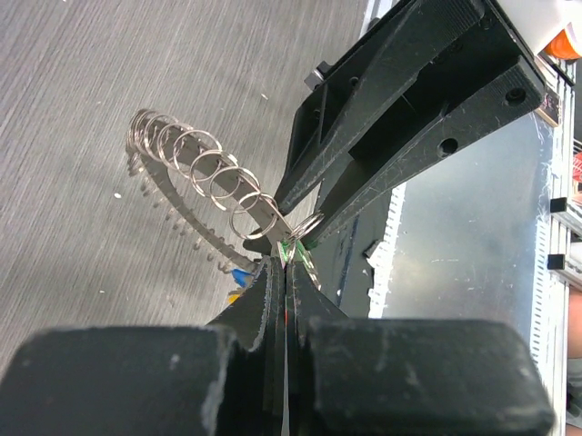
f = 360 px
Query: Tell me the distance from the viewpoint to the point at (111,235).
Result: I'd say 0.295 metres.
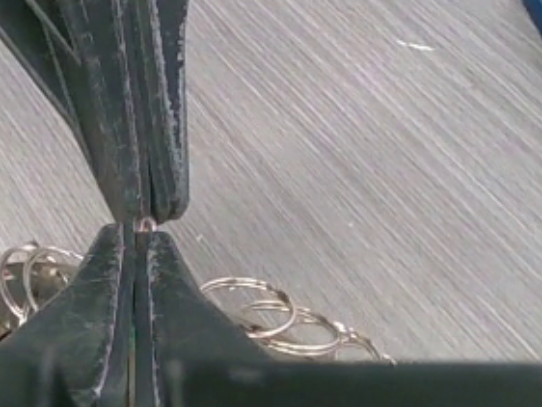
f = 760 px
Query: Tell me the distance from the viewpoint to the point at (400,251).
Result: I'd say 0.434 metres.
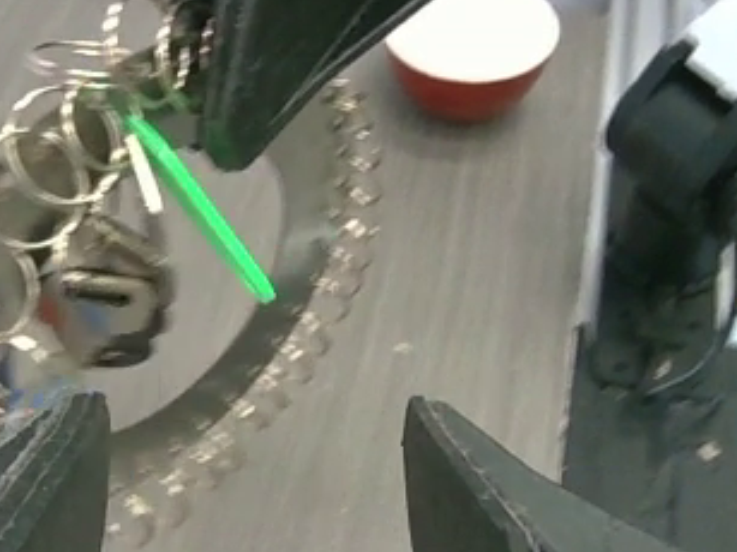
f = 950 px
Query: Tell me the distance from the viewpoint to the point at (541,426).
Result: I'd say 0.532 metres.
